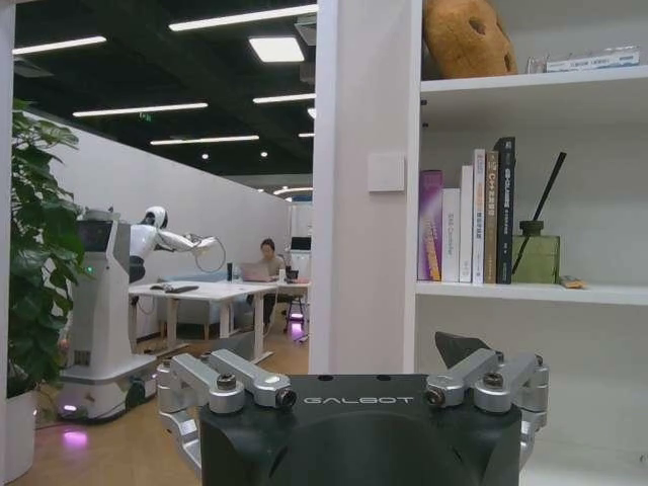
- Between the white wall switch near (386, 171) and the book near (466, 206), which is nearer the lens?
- The book.
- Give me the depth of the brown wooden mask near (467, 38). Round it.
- 65 cm.
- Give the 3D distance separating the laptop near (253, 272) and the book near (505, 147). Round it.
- 401 cm.
